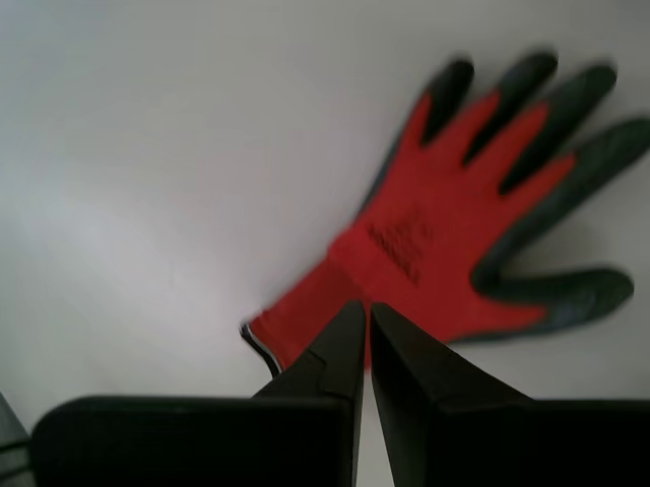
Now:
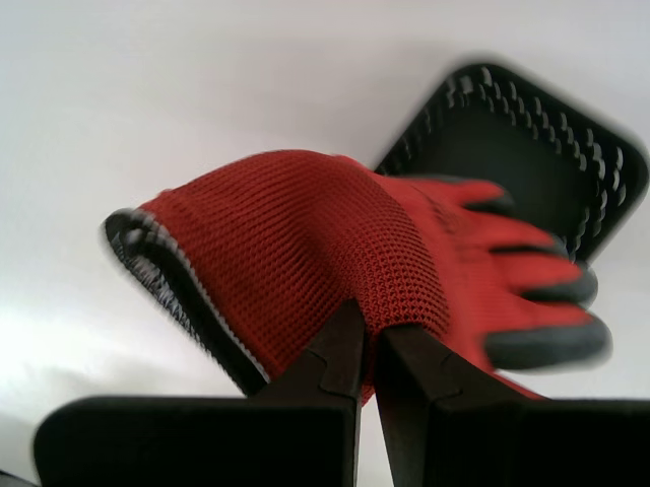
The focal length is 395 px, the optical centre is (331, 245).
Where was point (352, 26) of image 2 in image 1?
out of view
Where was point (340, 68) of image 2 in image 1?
out of view
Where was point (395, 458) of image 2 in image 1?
on the gripper
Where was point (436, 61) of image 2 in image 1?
out of view
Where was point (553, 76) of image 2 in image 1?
out of view
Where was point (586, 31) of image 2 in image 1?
out of view
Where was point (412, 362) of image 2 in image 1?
on the gripper
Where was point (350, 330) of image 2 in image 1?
on the gripper
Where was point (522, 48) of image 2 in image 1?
out of view
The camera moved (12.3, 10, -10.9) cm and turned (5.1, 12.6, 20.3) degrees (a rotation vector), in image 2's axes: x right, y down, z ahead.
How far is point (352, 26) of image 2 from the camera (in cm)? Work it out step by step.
Same point in image 1: out of view, so can't triangulate
Depth ≈ 32.5 cm
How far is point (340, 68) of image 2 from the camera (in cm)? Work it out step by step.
Same point in image 1: out of view, so can't triangulate
Depth ≈ 32.5 cm
